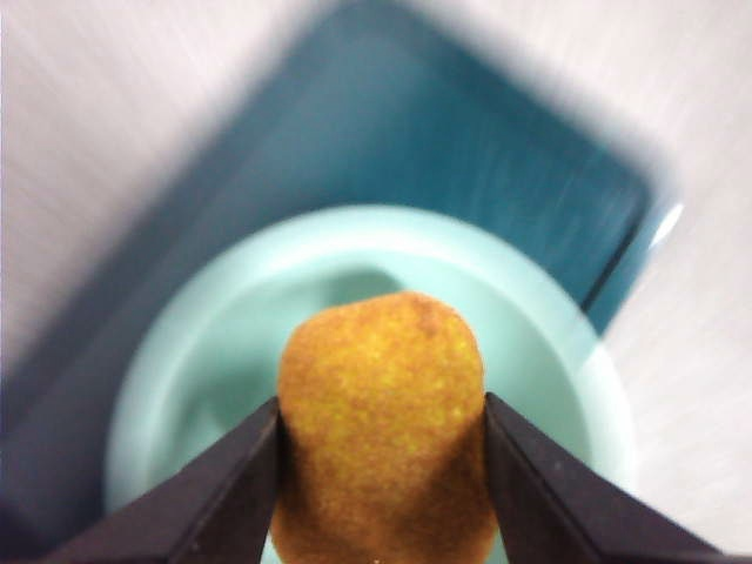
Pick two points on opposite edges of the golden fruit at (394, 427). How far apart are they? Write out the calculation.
Physical size ≈ 4.1 cm
Edges: (284, 427), (484, 427)
Size in the image = 484 - 284 = 200 px
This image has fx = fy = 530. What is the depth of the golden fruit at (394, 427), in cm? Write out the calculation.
Distance from the camera = focal length * physical size / size in the image = 530 * 4.1 / 200 = 10.9 cm
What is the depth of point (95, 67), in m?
0.204
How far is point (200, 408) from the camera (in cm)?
18.4
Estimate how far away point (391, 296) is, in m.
0.120
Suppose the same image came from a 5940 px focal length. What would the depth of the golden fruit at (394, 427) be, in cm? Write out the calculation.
Distance from the camera = focal length * physical size / size in the image = 5940 * 4.1 / 200 = 121.8 cm
